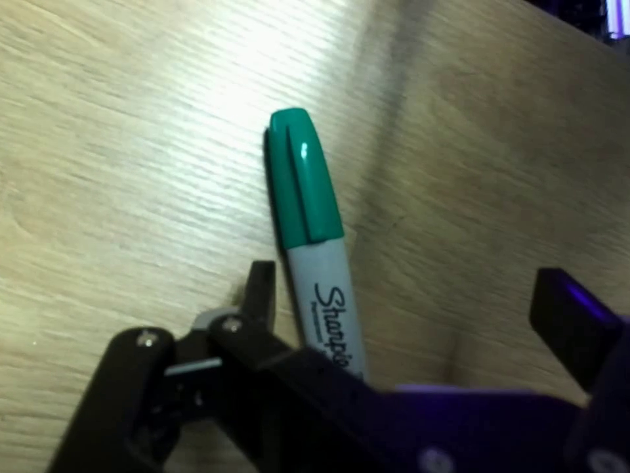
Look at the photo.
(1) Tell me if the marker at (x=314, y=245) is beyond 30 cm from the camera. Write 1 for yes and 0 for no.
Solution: 0
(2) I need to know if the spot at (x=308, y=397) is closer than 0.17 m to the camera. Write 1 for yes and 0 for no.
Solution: 1
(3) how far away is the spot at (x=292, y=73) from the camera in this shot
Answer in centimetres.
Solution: Somewhere near 20.2 cm.
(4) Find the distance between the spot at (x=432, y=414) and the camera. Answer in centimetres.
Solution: It's about 9.2 cm away.
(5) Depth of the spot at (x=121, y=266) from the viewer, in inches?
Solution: Looks like 7.0 in.
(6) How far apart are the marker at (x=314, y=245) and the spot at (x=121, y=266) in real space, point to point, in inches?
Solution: Close to 2.9 in.
